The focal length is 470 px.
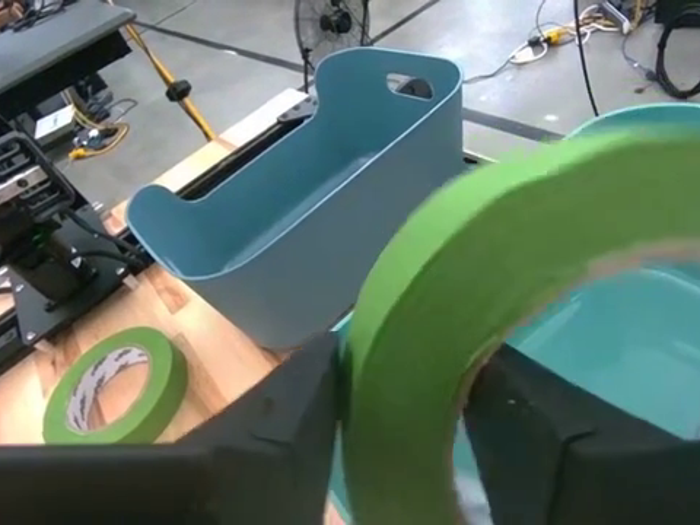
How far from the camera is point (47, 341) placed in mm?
503

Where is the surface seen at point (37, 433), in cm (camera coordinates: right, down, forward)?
(-27.9, 15.3, 42.1)

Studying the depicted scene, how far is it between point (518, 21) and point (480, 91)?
2.232 ft

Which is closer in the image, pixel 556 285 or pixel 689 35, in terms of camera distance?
pixel 556 285

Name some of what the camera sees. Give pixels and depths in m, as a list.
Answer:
- green tape roll (477, 248): 0.079 m

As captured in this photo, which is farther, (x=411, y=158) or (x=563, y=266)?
(x=411, y=158)

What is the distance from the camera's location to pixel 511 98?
2.05m

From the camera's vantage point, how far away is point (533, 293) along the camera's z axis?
82 mm

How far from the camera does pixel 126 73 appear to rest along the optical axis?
421.3 cm

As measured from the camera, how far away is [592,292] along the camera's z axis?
1.071ft

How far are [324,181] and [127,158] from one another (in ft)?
9.39

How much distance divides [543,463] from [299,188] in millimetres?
457

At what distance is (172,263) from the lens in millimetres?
391

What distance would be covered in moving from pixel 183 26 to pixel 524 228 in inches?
218.93

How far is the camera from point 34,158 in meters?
0.33

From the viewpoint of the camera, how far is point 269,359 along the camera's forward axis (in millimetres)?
392

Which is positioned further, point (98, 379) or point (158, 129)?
point (158, 129)

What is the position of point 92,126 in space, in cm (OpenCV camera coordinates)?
(-184.7, -97.9, 340.3)
